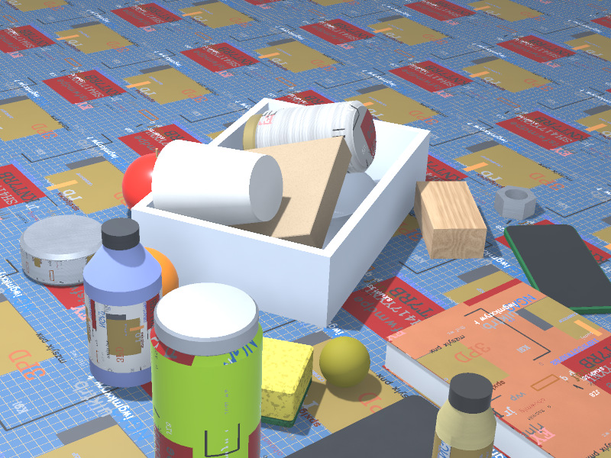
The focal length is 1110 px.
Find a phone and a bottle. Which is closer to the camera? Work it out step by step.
Phone: at (560, 266), depth ≈ 110.3 cm
Bottle: at (466, 419), depth ≈ 77.3 cm
Compare the depths: 77.3 < 110.3
Closer: bottle
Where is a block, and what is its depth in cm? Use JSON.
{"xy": [449, 220], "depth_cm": 112.2}
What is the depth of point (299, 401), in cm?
89.3
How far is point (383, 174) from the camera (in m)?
1.25
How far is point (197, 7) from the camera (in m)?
1.78
